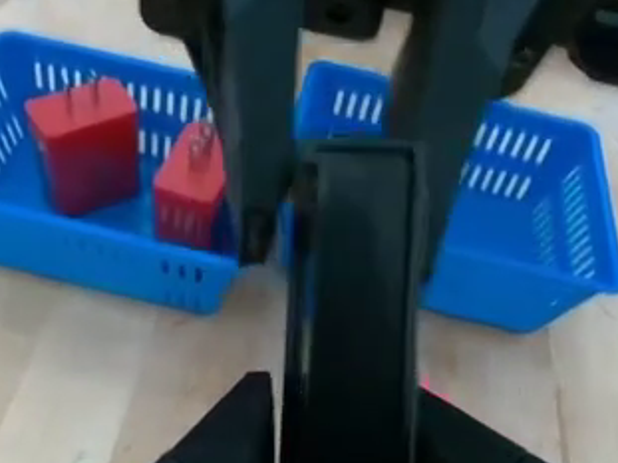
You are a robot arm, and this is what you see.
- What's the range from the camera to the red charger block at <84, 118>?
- The red charger block at <84, 118> sits about 284 mm away.
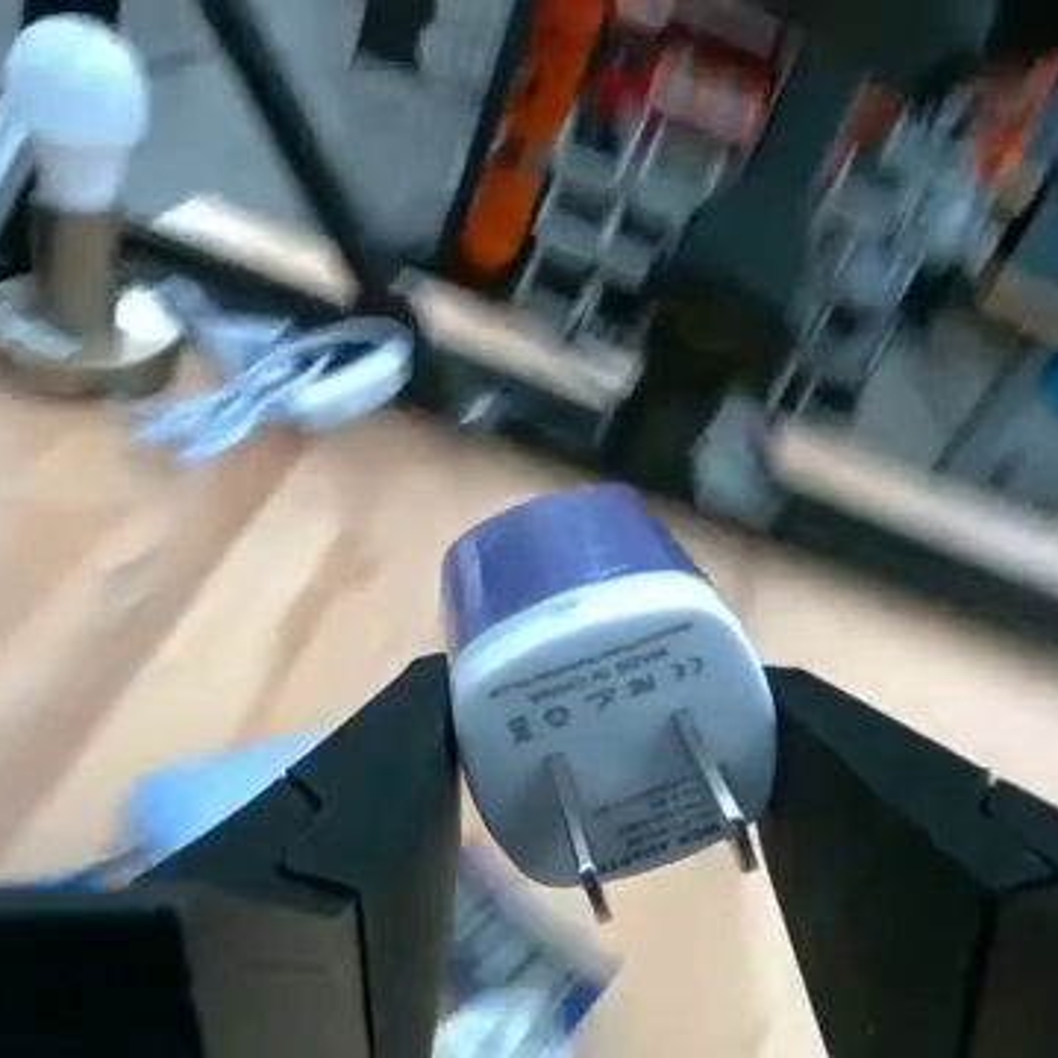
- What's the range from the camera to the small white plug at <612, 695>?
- The small white plug at <612, 695> sits about 84 mm away.
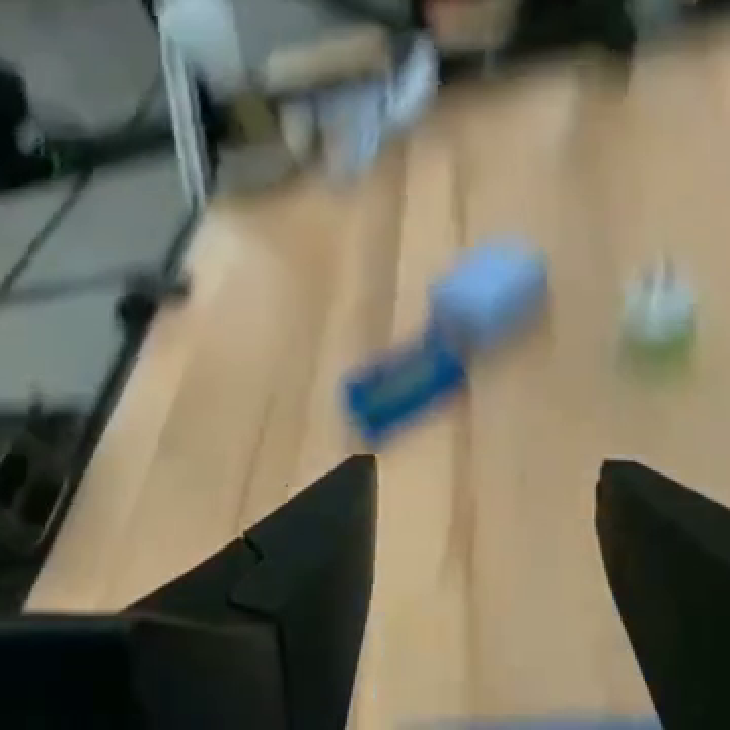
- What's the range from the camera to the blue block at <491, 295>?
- The blue block at <491, 295> sits about 353 mm away.
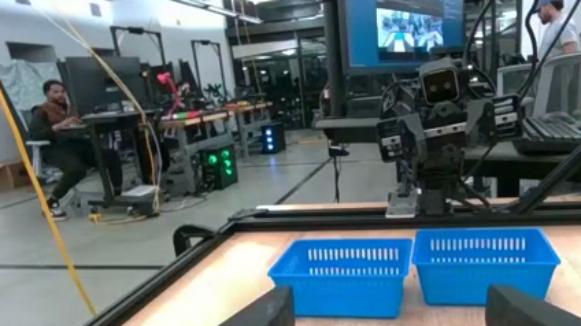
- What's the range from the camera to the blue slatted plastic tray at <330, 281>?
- The blue slatted plastic tray at <330, 281> sits about 466 mm away.
